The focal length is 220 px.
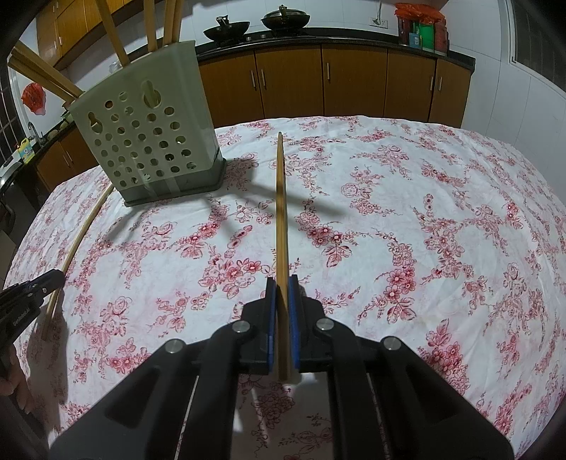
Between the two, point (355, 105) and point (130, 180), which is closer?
point (130, 180)

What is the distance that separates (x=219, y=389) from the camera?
0.049 meters

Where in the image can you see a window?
(531, 38)

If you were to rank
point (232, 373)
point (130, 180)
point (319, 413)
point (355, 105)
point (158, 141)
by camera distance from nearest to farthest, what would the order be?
point (232, 373), point (319, 413), point (158, 141), point (130, 180), point (355, 105)

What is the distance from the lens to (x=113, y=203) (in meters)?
0.220

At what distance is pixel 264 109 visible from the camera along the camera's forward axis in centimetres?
119.4

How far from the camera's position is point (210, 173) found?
0.194 meters

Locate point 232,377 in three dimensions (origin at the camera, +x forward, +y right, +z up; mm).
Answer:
(56, -15, -46)

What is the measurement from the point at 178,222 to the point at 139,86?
12.5 centimetres

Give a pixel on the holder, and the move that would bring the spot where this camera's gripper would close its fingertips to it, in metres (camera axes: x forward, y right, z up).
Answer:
[148, 141], offset (0.026, -0.119, 0.116)

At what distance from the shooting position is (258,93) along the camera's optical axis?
111.4 cm

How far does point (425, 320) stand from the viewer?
0.104 metres

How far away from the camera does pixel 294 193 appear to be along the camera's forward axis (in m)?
0.189

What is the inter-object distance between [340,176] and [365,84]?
4.190 feet

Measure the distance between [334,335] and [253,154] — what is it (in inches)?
8.54

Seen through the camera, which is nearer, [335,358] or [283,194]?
[335,358]

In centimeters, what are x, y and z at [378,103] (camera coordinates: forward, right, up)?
(112.9, 62.4, 82.3)

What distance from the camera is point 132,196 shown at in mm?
204

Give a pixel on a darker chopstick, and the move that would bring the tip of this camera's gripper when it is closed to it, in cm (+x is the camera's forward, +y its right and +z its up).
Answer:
(281, 212), offset (3.9, -0.2, 5.1)

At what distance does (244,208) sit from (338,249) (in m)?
0.085
